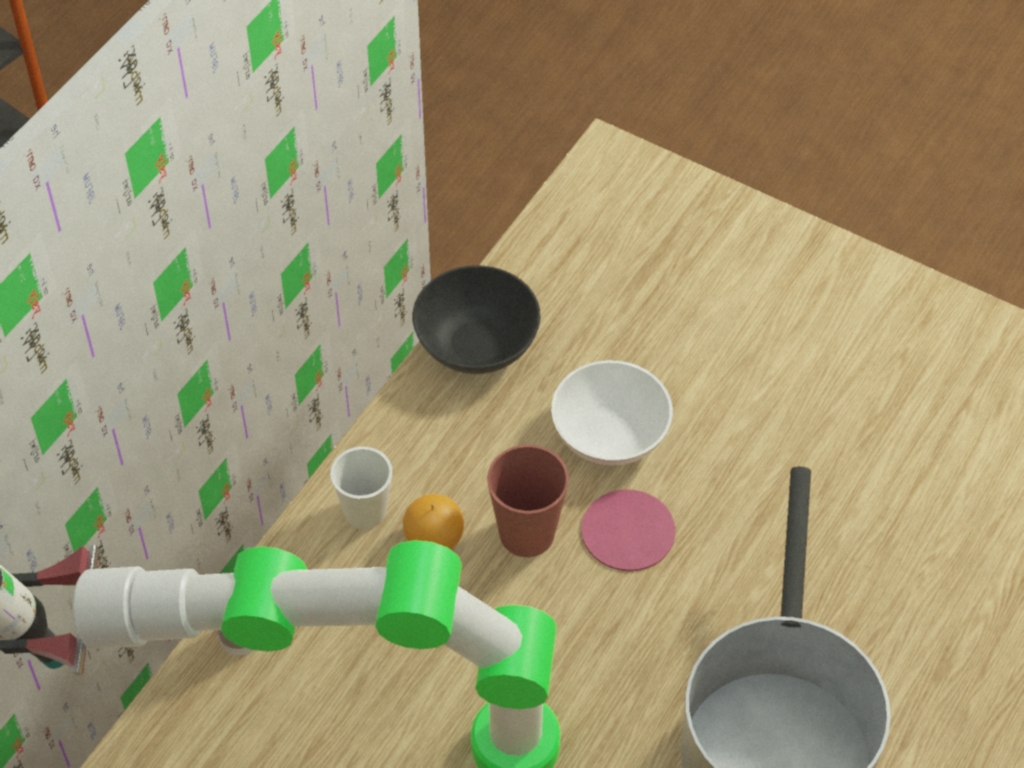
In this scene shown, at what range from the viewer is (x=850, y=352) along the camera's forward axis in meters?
2.473

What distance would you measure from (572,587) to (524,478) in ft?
0.421

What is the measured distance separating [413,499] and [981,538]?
2.053 ft

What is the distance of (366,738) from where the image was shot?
2185 mm

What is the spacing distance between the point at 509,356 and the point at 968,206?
138.7 cm

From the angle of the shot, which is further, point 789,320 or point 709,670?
point 789,320

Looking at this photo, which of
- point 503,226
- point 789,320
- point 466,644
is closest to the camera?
point 466,644

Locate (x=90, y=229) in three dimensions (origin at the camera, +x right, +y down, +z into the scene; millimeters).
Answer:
(-450, -165, 2265)

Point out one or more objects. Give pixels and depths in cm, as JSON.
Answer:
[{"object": "bowl", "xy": [476, 318], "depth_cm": 249.5}]

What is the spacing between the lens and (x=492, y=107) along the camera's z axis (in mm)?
3704

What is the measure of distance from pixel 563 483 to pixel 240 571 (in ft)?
1.326

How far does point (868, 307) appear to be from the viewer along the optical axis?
98.88 inches

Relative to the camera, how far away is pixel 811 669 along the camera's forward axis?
219.9cm

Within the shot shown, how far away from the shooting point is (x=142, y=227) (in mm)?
2361

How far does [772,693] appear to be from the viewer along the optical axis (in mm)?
2211

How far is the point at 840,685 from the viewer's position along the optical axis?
2.185 meters

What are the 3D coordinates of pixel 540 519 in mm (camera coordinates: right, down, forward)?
(30, 142, 2231)

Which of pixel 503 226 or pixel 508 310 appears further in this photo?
pixel 503 226
